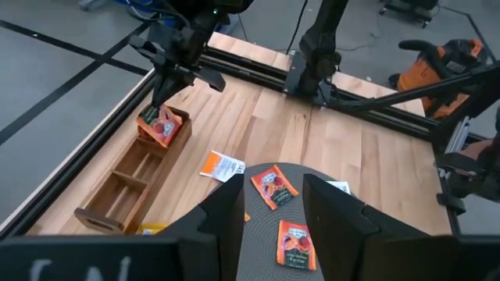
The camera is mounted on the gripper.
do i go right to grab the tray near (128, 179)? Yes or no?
No.

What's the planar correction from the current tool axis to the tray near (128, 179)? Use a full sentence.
To line the gripper up with the tray near (128, 179) in its own frame, it should move 8.6 in to the left and 5.8 in down.

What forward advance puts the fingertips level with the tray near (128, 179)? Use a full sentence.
Moving straight along its axis, the tool tip reaches the level of the tray near (128, 179) after 10.9 in.

